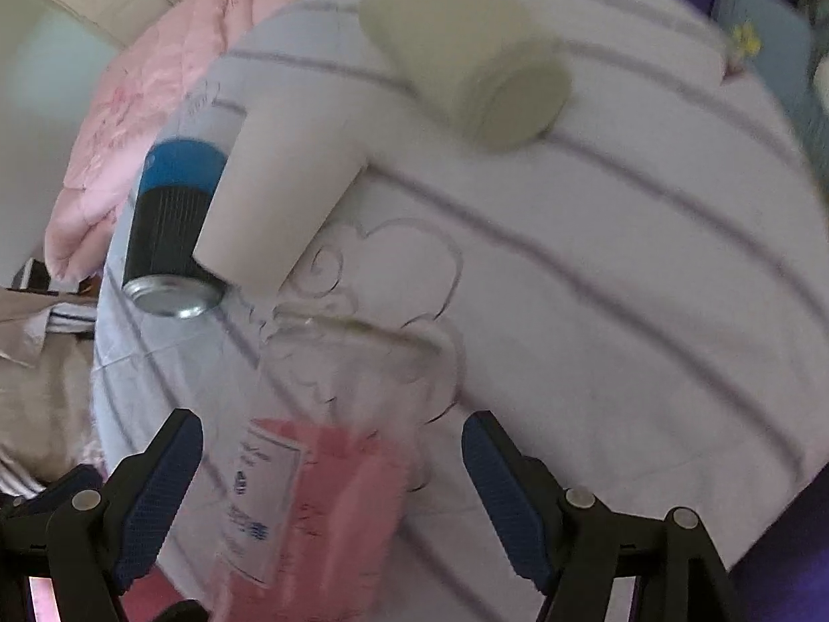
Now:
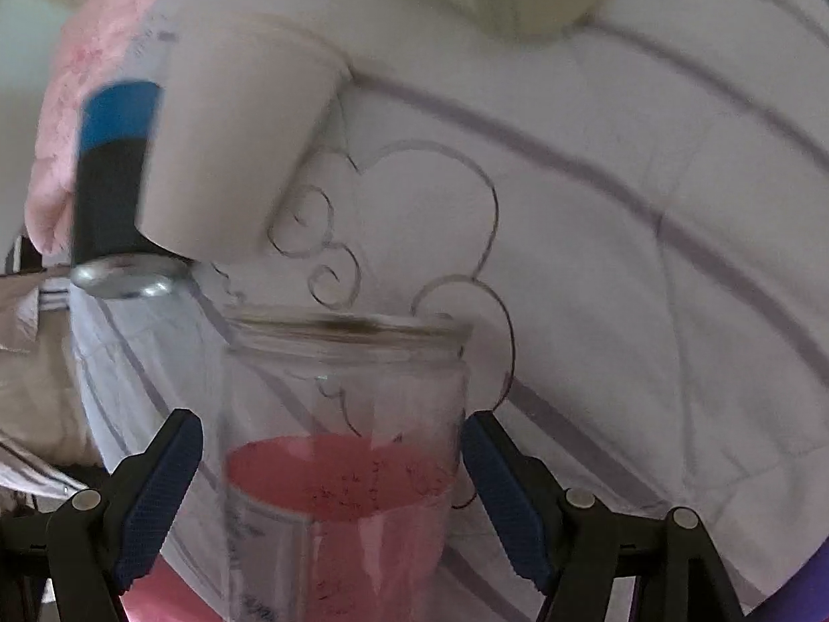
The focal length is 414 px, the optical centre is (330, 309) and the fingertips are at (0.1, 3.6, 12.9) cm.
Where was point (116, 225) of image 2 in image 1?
[169, 252]
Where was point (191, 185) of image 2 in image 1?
[240, 230]
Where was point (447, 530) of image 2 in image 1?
[404, 509]
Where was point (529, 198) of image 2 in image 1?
[482, 264]
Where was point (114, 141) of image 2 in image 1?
[175, 187]
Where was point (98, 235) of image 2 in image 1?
[154, 257]
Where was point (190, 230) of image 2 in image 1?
[233, 265]
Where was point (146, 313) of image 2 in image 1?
[174, 332]
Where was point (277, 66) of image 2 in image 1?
[315, 153]
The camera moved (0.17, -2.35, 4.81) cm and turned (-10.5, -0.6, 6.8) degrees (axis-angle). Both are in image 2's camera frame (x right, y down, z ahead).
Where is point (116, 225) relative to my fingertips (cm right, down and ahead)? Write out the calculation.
In image 1: (169, 252)
Lens distortion: too large to triangulate
Depth: about 16.5 cm
Right of the camera: about -9.6 cm
Down from the camera: about -3.7 cm
Offset = (right, down, depth) - fingertips = (-9.6, -3.7, 16.5) - (0.1, 3.6, 12.9) = (-9.7, -7.3, 3.6) cm
If I closed now, would that point be between the fingertips? no
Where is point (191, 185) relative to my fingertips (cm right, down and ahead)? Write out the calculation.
In image 1: (240, 230)
Lens distortion: too large to triangulate
Depth: about 13.6 cm
Right of the camera: about -4.9 cm
Down from the camera: about -4.4 cm
Offset = (right, down, depth) - fingertips = (-4.9, -4.4, 13.6) - (0.1, 3.6, 12.9) = (-5.0, -8.0, 0.7) cm
If I closed now, would that point be between the fingertips? no
